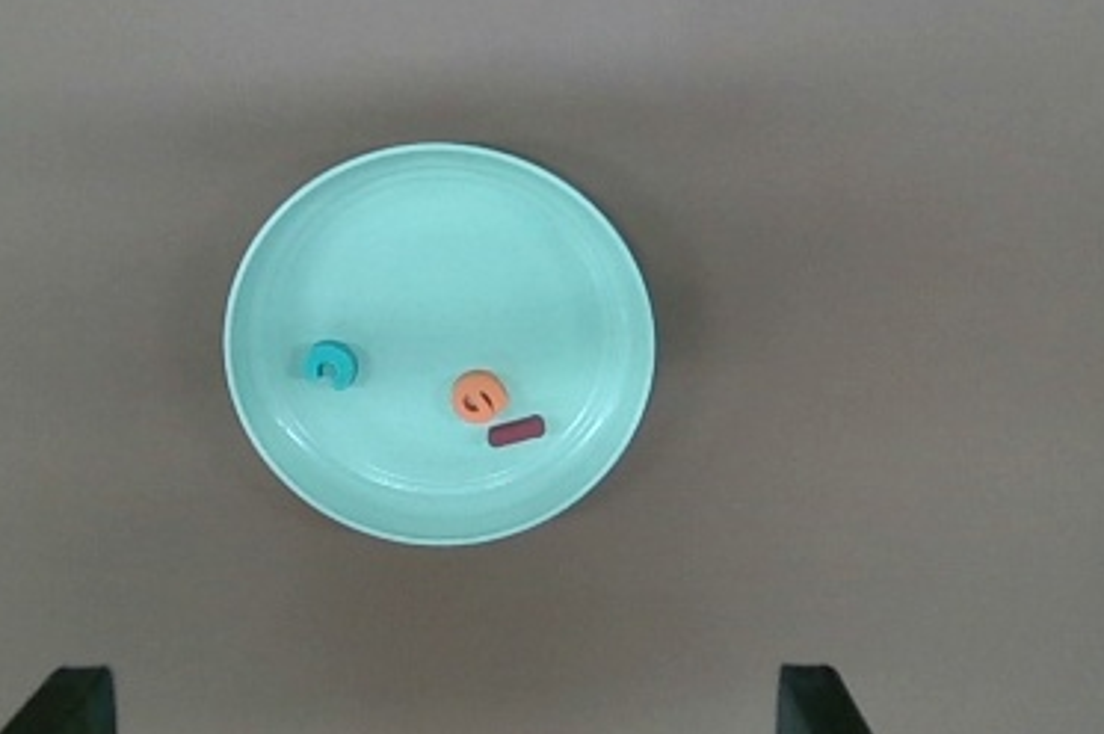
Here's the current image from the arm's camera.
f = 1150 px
**Question:** Grasp planning: width of the green plate located at (448, 261)?
**Answer:** ~195 millimeters

